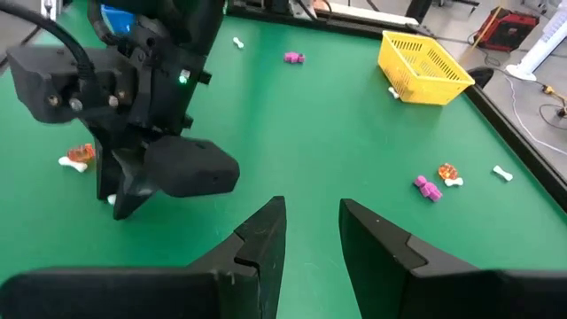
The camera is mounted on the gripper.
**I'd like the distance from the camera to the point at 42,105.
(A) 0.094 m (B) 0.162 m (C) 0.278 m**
(B)

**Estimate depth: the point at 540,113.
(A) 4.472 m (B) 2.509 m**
(B)

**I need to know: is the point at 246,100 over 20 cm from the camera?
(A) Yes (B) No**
(A)

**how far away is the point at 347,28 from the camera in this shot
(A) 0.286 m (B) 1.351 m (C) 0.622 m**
(C)

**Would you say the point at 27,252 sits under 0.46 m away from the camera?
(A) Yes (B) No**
(A)

